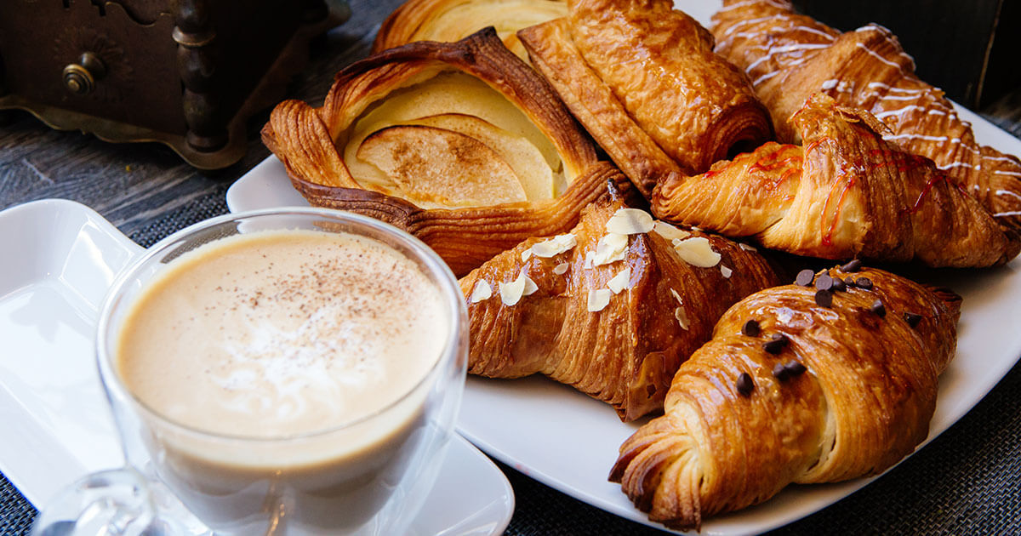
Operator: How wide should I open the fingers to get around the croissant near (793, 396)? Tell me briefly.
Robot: The croissant near (793, 396): about 2.3 inches.
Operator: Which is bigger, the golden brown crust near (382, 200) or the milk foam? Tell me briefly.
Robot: the golden brown crust
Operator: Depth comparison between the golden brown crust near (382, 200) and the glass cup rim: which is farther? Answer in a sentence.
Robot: The more distant is the golden brown crust.
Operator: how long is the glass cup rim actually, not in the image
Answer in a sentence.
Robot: I make the glass cup rim about 3.7 inches.
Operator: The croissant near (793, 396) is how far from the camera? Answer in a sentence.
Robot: Its depth is about 15.9 inches.
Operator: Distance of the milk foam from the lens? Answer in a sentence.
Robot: It's about 13.9 inches away.
